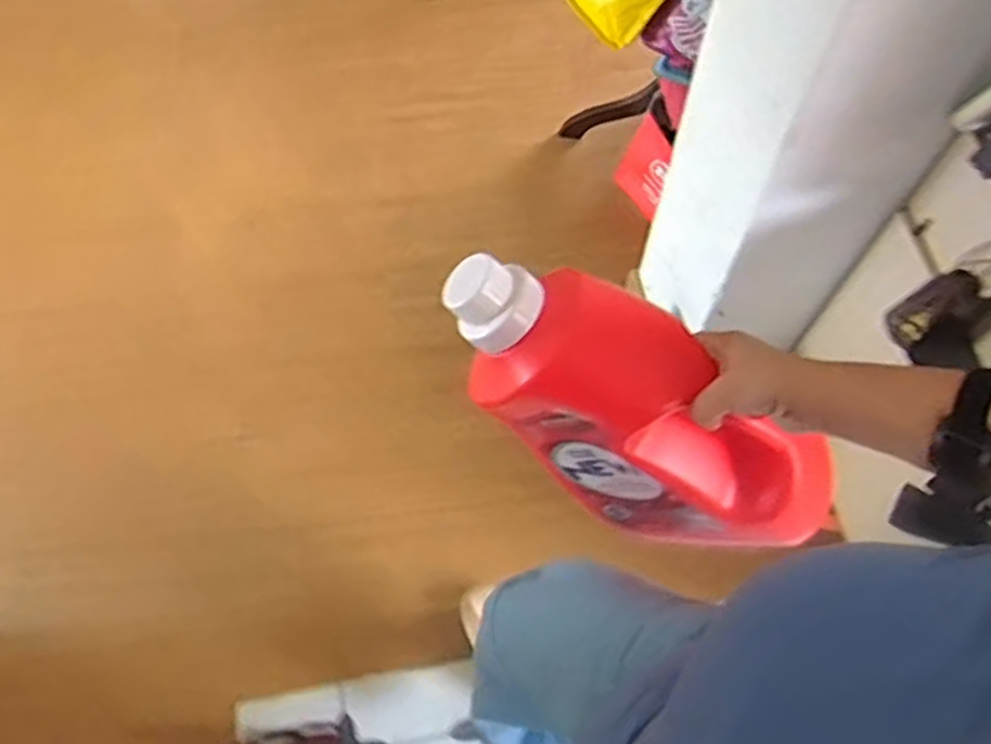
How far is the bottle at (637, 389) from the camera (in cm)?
69.6
